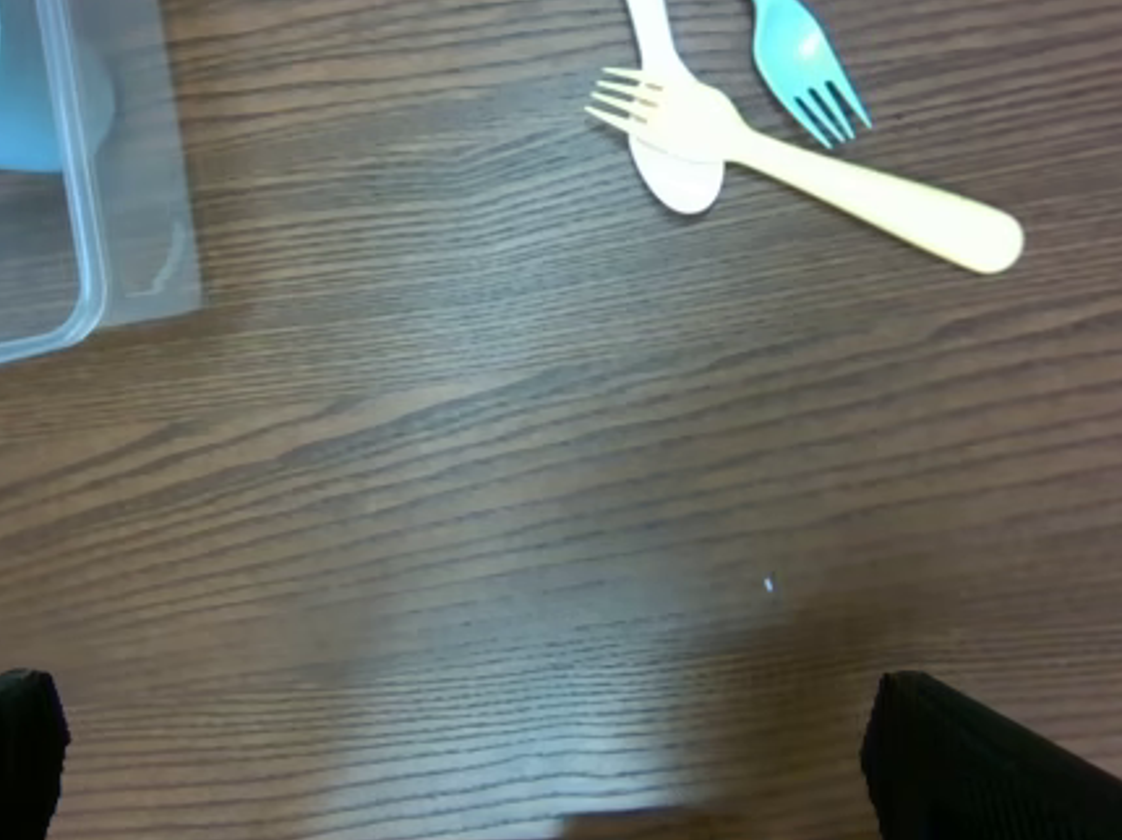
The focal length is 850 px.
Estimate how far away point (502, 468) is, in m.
0.34
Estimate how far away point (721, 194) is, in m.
0.31
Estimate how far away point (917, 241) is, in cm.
29.7
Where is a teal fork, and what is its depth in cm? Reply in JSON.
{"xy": [791, 43], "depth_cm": 29.5}
